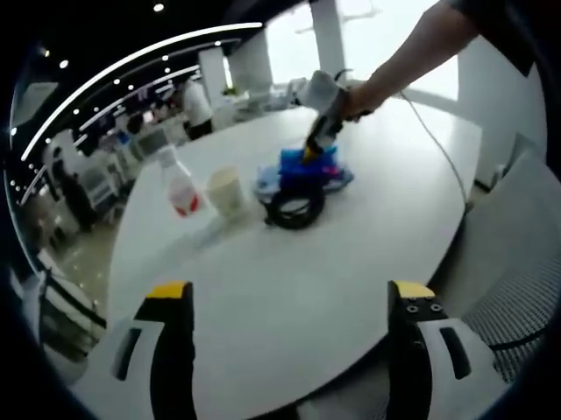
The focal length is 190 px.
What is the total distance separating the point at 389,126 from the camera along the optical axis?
69.2 centimetres

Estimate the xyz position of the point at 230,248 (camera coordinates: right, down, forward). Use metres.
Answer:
(-0.096, 0.070, 0.298)

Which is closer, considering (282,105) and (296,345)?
(296,345)

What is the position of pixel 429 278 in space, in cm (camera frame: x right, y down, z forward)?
(20.0, 10.2, 19.2)

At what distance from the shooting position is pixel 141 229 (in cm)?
37.1

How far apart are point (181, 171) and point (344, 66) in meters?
3.100

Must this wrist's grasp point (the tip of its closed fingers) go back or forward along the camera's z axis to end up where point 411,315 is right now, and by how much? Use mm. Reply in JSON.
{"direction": "back", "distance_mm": 62}

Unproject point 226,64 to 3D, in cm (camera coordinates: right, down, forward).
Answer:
(-199.7, -461.1, 448.4)

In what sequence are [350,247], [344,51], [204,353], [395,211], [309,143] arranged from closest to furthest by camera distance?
[204,353], [350,247], [395,211], [309,143], [344,51]

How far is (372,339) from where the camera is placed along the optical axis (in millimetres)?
155

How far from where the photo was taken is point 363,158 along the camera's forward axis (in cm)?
47.5

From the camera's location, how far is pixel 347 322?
18.0cm

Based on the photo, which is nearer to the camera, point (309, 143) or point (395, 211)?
point (395, 211)

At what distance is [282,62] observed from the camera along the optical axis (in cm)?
330.5

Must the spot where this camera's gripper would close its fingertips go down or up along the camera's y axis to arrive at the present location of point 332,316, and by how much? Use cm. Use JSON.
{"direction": "down", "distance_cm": 8.1}

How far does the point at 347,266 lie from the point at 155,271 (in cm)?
33.3

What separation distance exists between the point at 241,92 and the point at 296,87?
131.3 centimetres

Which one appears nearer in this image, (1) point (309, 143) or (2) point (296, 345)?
(2) point (296, 345)

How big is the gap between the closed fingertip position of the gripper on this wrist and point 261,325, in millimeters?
121

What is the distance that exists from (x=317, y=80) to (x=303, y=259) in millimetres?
286

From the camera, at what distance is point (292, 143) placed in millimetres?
626

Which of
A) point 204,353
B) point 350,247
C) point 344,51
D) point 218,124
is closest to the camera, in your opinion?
point 204,353

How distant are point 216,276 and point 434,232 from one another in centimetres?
37.0

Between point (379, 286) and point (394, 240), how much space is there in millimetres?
87

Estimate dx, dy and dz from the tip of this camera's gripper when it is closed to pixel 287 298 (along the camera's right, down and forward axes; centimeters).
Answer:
(0.2, 6.8, 9.4)

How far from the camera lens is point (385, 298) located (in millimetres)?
192

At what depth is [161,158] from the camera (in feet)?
0.738
